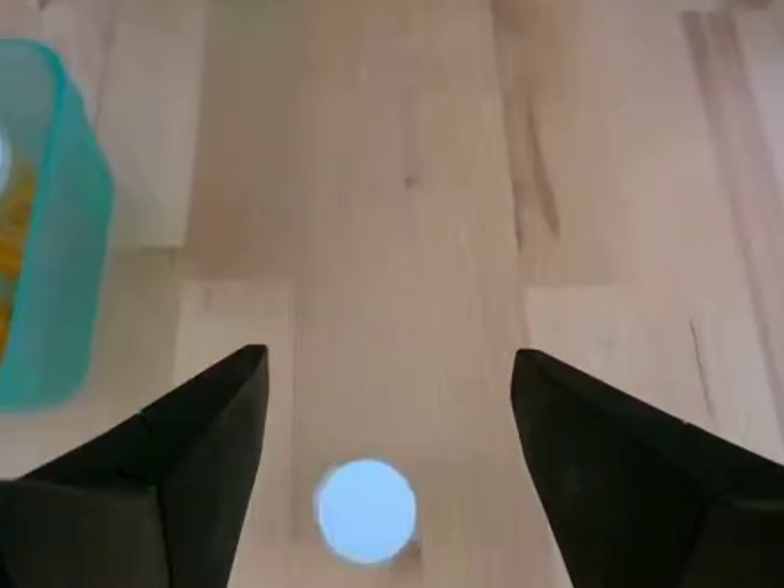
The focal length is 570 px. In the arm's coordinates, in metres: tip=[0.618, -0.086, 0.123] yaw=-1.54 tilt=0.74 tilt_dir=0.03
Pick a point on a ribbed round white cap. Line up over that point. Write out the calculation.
Ribbed round white cap: at (364, 493)
Spot straight below the gripper: (367, 445)
Gap right in the image ≈ -0.005 m
Gap up in the image ≈ -0.020 m
Image right, in the arm's axes = (cos(yaw), sin(yaw)) = (cos(-1.54), sin(-1.54)) = (0.031, -1.000)
Image up, in the arm's axes = (-sin(yaw), cos(yaw)) = (1.000, 0.031)
Move = gap right × image right + gap up × image up = -0.005 × (0.031, -1.000) + (-0.020) × (1.000, 0.031) = (-0.020, 0.004) m
New position = tip + move = (0.618, -0.086) + (-0.020, 0.004) = (0.598, -0.082) m
Length of the move = √((-0.020)² + 0.004²) = 0.02040 m
Already lined up (within 0.02 m)? 0.02040 ≥ 0.02, so no
